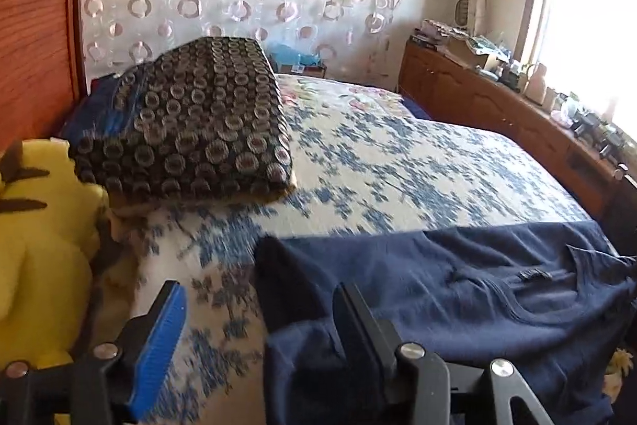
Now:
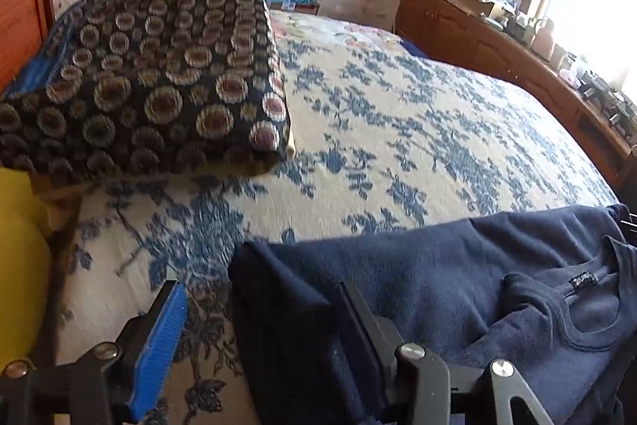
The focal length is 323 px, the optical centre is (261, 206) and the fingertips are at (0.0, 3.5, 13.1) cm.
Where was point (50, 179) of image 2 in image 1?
[128, 198]
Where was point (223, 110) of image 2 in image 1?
[251, 156]
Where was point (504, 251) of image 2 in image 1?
[451, 252]
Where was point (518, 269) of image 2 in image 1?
[464, 264]
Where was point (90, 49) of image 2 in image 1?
[153, 110]
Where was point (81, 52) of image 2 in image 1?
[146, 111]
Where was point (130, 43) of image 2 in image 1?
[181, 108]
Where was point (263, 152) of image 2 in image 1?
[276, 183]
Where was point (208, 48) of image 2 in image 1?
[240, 116]
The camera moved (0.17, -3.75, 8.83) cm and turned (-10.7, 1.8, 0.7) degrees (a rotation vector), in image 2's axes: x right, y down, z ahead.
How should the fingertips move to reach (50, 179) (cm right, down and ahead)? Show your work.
Match in image 1: (128, 198)
Lens distortion: too large to triangulate
Depth ≈ 15.9 cm
Right of the camera ≈ -12.3 cm
Down from the camera ≈ -1.5 cm
From the fingertips = (right, down, depth) − fingertips = (-12.3, -1.5, 15.9) − (0.0, 3.5, 13.1) = (-12.3, -5.0, 2.8) cm
Would closing now pinch that exact spot? no
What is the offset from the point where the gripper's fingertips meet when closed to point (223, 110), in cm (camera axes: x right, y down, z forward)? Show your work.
Match in image 1: (251, 156)
Lens distortion: too large to triangulate
Depth ≈ 13.6 cm
Right of the camera ≈ -1.7 cm
Down from the camera ≈ -4.2 cm
From the fingertips = (right, down, depth) − fingertips = (-1.7, -4.2, 13.6) − (0.0, 3.5, 13.1) = (-1.7, -7.7, 0.5) cm
Would closing now pinch that exact spot? no
